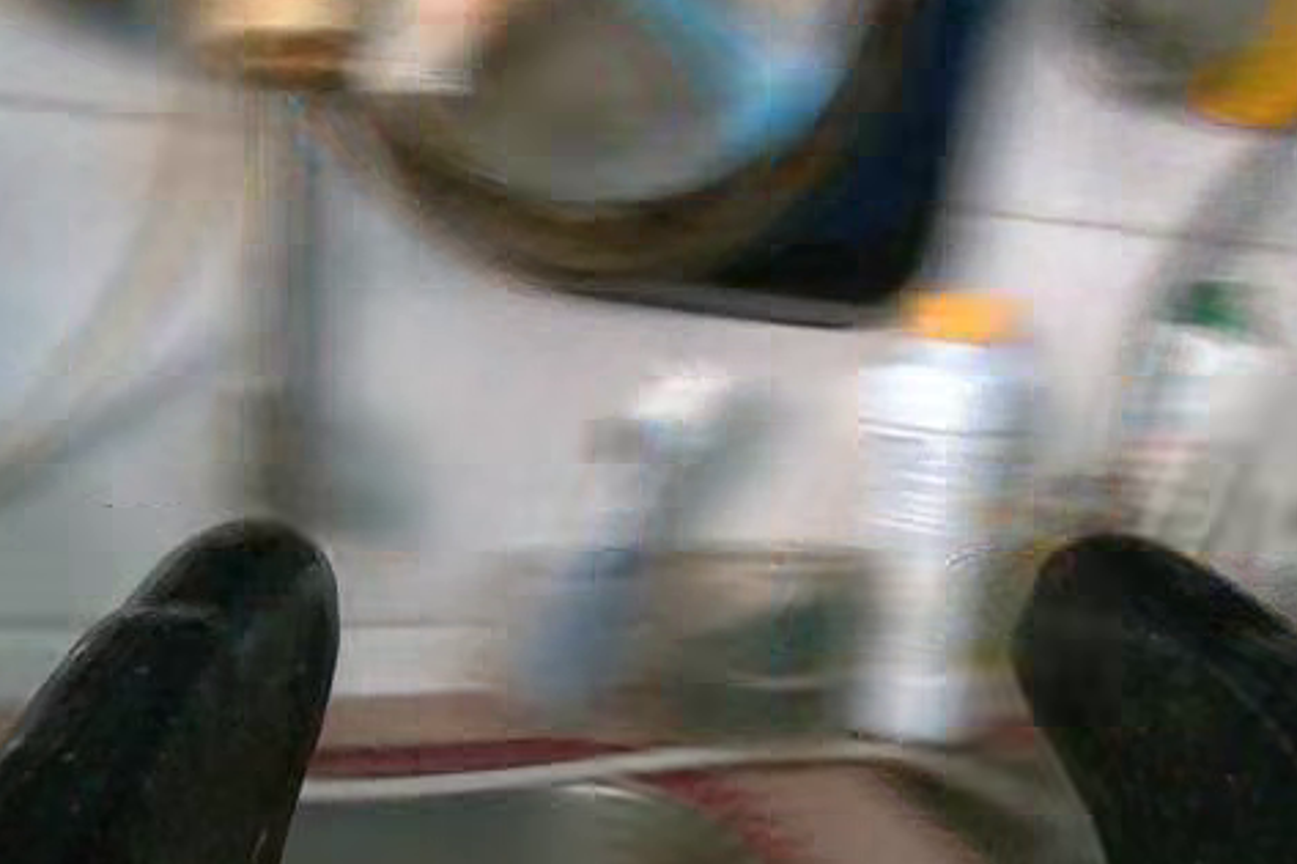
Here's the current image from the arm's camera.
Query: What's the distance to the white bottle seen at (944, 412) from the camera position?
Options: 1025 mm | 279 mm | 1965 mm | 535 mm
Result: 535 mm
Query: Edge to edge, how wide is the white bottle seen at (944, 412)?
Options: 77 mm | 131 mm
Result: 77 mm
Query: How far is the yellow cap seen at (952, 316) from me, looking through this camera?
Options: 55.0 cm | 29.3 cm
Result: 55.0 cm
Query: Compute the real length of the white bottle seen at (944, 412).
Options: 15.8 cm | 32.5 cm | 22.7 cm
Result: 22.7 cm
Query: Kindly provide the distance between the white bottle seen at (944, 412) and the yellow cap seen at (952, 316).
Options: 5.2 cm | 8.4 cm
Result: 5.2 cm
